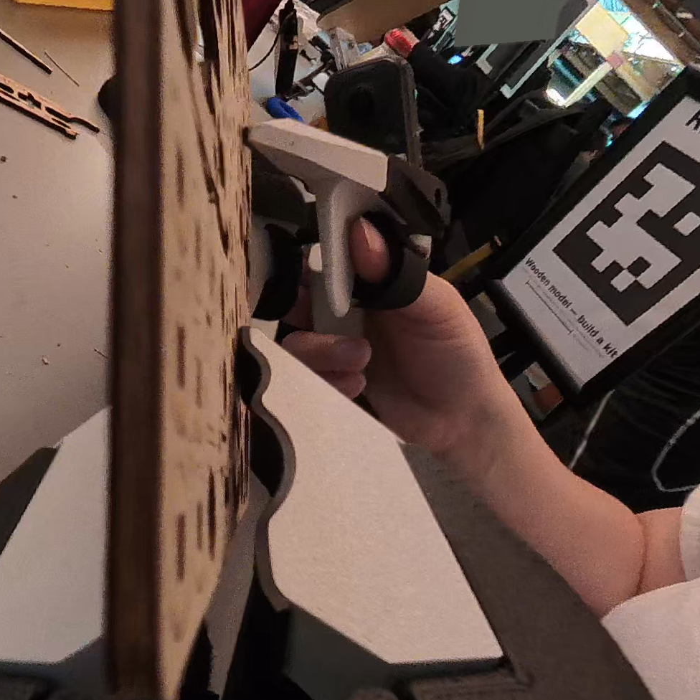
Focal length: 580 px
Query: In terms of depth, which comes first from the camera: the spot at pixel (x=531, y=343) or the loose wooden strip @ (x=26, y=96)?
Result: The loose wooden strip @ (x=26, y=96) is closer.
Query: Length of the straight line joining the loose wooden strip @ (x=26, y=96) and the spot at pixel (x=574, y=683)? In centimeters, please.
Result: Close to 39.0 cm.
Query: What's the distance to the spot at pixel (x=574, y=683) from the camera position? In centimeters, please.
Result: The spot at pixel (x=574, y=683) sits about 6.5 cm away.
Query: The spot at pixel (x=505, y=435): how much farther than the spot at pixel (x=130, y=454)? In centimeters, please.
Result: Estimated 29.0 cm.
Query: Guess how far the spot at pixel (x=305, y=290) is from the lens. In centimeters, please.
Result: Depth: 28.5 cm.
